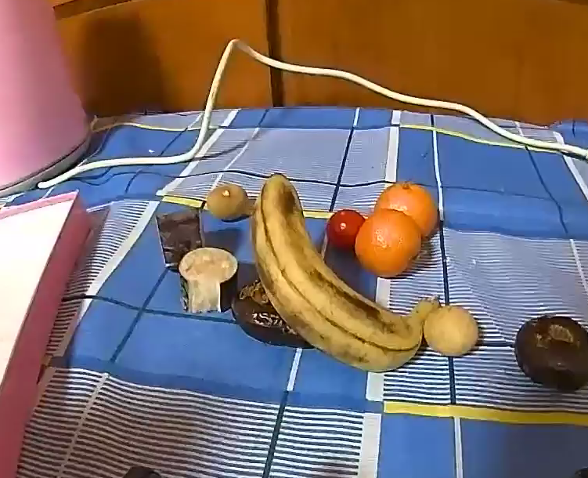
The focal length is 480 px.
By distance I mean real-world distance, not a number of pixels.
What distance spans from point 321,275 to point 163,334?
9.7cm

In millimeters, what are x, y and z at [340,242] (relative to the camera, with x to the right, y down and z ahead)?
(29, 2, 299)

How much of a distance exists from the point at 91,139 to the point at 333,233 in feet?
1.09

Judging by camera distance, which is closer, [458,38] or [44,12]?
[44,12]

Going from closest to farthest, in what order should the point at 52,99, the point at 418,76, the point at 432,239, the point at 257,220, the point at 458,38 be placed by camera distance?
the point at 257,220 → the point at 432,239 → the point at 52,99 → the point at 458,38 → the point at 418,76

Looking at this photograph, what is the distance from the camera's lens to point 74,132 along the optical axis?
445 mm

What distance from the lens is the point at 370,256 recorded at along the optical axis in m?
0.27

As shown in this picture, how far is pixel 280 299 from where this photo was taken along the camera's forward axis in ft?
0.70

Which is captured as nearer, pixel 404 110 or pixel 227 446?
pixel 227 446

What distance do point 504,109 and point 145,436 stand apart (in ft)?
1.58

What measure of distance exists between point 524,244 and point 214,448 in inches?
9.31

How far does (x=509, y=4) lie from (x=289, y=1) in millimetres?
229

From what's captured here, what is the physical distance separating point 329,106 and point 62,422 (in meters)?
0.44

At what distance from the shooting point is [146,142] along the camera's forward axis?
1.536 feet

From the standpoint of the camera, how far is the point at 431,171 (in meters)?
0.38

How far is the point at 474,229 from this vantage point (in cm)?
31.4

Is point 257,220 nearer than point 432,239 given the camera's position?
Yes

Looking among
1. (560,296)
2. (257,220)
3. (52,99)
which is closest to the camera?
(257,220)

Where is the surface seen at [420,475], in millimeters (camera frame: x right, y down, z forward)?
(50, 94, 172)

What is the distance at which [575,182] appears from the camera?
37.0 cm

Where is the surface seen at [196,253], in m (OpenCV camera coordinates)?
(-0.055, 0.007, 0.269)

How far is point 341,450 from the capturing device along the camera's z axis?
18.6cm

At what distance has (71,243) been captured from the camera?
307 mm
